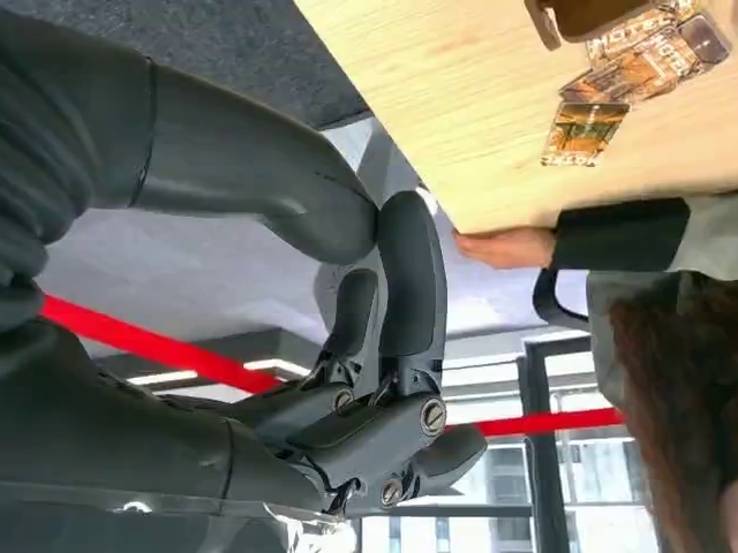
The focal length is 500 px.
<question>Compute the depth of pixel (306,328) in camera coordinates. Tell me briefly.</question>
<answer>Looks like 3.12 meters.</answer>
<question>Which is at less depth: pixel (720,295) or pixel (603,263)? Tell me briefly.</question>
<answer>That would be pixel (603,263).</answer>
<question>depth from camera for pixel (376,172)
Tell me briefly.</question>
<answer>Approximately 1.30 meters.</answer>
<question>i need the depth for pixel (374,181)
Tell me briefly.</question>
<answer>That's 1.29 meters.</answer>
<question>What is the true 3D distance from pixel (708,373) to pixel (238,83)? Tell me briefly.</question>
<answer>Straight line: 1.17 meters.</answer>
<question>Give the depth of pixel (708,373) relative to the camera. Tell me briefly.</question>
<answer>Depth: 0.58 meters.</answer>
